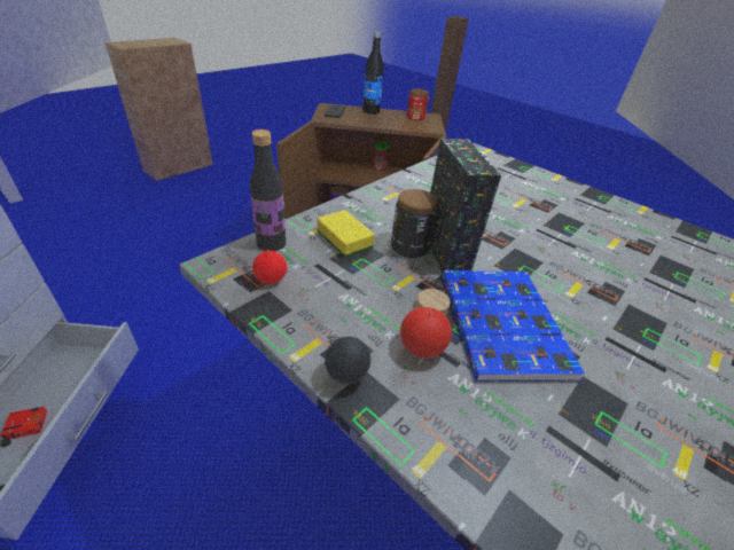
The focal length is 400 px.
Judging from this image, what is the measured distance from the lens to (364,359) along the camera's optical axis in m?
0.552

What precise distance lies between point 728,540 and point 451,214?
56.3cm

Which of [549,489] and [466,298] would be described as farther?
[466,298]

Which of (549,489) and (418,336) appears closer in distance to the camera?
(549,489)

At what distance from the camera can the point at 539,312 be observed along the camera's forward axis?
2.311 ft

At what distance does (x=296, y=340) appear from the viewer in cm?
63.8

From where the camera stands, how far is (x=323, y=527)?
1163 mm

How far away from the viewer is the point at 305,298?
0.714 metres

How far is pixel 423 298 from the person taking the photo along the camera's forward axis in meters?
0.703

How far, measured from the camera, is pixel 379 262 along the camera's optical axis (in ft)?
2.657

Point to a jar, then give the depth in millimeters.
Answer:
(414,222), 771 millimeters

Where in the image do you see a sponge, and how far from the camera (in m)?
(345, 233), 0.823 m

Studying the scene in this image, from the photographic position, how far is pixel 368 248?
2.756 ft

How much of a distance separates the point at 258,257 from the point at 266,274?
0.036 m

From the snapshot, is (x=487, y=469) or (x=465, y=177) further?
(x=465, y=177)

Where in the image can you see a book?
(508,328)

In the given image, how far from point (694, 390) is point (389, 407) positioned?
0.480 meters

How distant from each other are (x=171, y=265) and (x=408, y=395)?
1785mm

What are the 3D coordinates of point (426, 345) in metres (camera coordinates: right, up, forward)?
(0.086, -0.103, 0.586)

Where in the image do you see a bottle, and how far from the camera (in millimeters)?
(266, 196), 732 millimeters

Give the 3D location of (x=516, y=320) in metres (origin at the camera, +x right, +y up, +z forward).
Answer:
(0.255, -0.077, 0.685)
